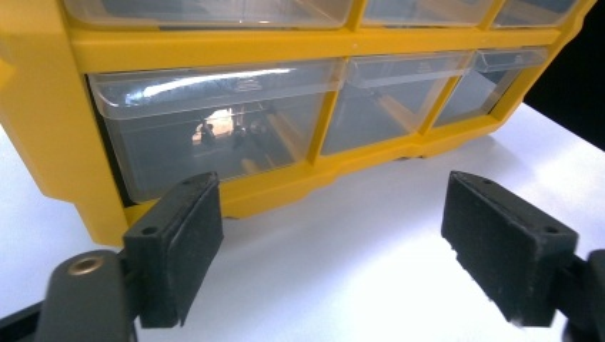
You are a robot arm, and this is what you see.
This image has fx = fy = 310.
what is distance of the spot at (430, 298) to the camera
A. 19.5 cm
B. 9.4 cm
A
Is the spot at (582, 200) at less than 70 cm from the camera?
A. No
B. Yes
B
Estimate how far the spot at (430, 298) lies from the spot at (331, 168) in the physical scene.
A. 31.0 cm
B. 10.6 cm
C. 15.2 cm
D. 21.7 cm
B
